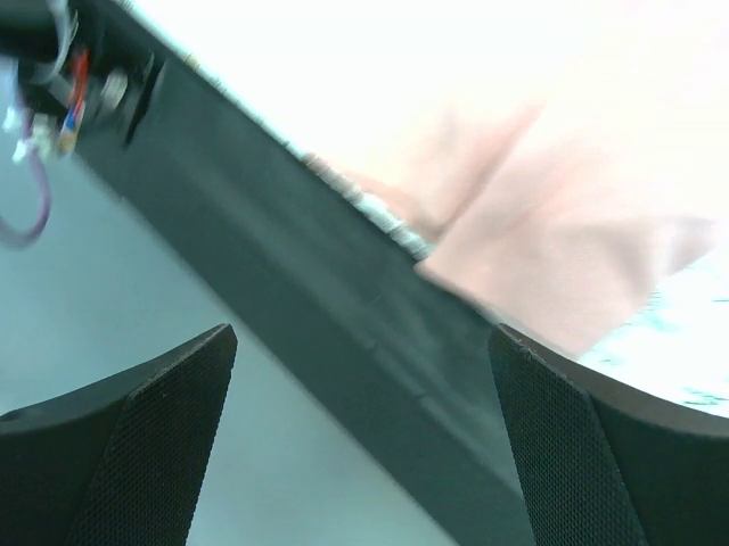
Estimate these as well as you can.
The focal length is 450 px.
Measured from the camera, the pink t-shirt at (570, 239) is 21 cm away.
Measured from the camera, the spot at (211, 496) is 35 cm away.
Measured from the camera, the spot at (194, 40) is 28 cm away.
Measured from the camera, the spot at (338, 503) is 30 cm away.
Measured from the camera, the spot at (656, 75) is 18 cm away.
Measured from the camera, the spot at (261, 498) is 33 cm away.
